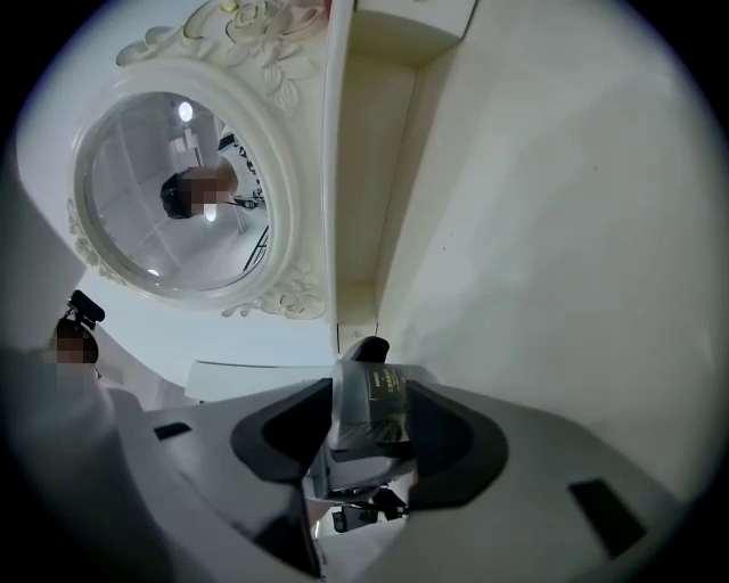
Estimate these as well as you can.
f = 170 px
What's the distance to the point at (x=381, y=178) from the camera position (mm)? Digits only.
203

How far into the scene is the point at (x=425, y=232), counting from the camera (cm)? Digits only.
15.9

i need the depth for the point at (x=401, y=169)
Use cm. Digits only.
18.8

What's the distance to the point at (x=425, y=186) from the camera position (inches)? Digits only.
5.8

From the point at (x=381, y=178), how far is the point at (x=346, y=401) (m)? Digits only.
0.245

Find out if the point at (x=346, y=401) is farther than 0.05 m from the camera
Yes.

